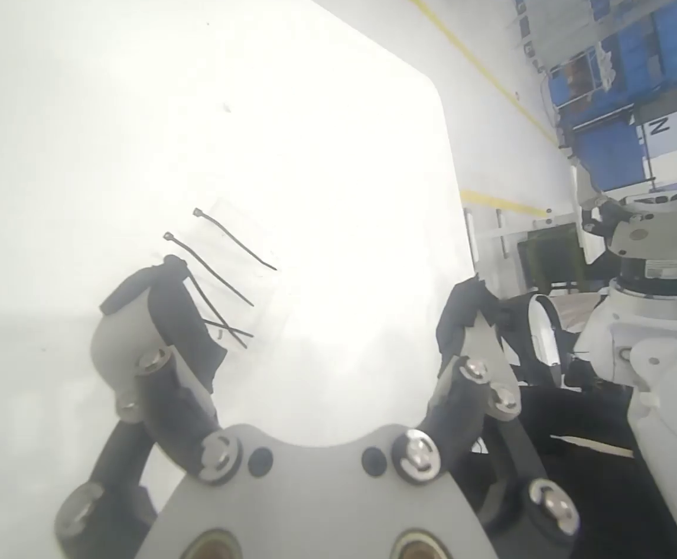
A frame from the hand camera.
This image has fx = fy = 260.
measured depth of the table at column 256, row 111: 0.262 m
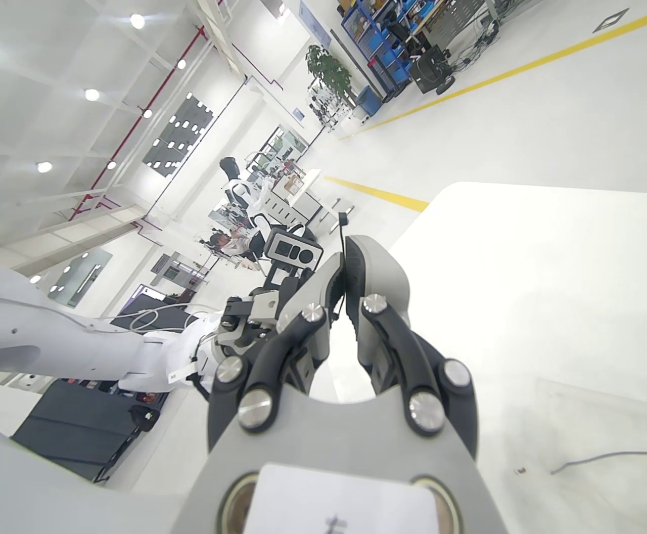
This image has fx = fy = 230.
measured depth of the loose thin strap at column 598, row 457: 0.218 m
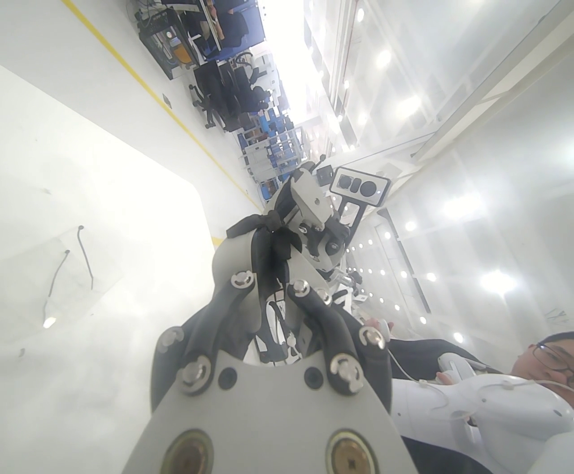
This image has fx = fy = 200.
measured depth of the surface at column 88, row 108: 1.208 m
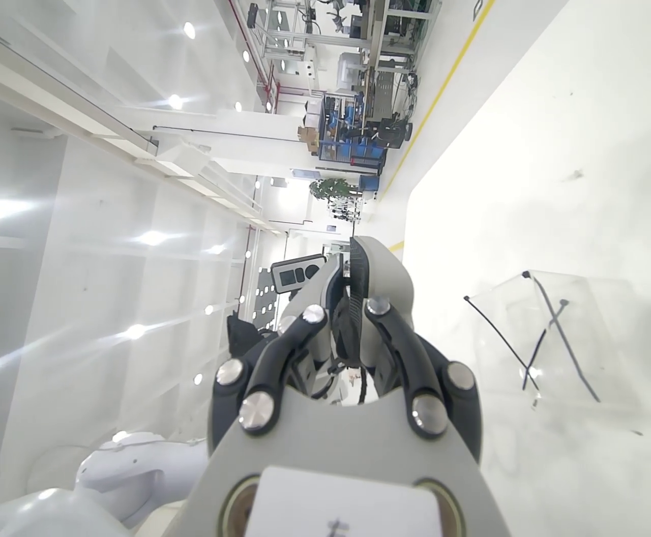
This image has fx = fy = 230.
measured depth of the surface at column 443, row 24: 2.524 m
